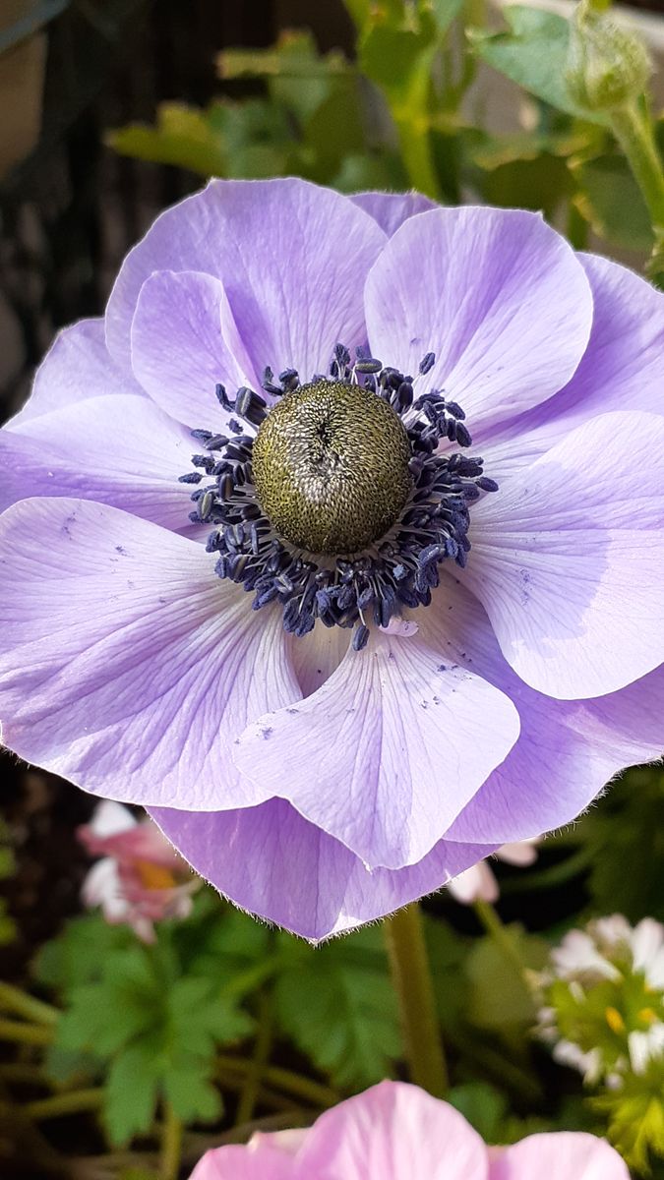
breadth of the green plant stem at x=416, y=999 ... 0.004 meters
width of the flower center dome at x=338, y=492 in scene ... 0.030 meters
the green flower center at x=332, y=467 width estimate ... 0.017 meters
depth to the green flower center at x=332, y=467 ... 0.180 meters
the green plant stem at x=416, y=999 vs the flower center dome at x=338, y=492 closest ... the flower center dome
